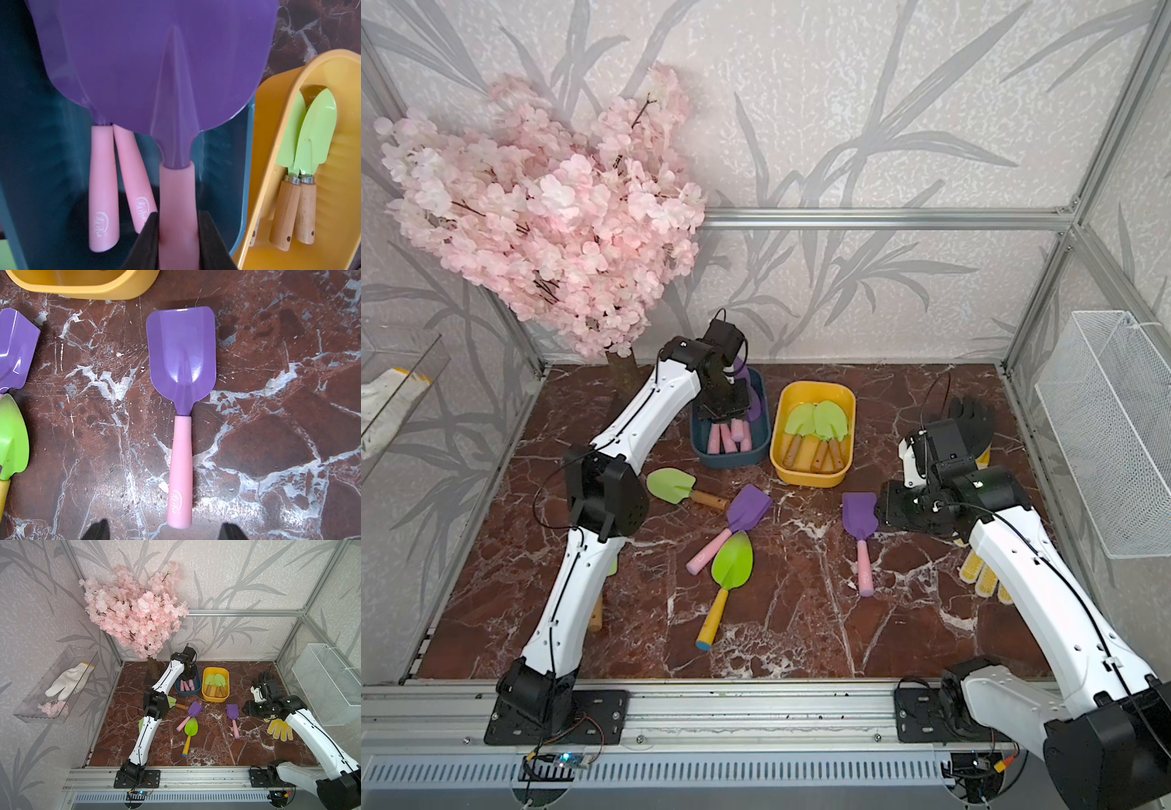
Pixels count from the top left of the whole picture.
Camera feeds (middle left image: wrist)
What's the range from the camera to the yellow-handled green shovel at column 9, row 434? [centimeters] 31.8
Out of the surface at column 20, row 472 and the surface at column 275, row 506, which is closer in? surface at column 275, row 506
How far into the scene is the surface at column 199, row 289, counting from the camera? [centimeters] 25.1
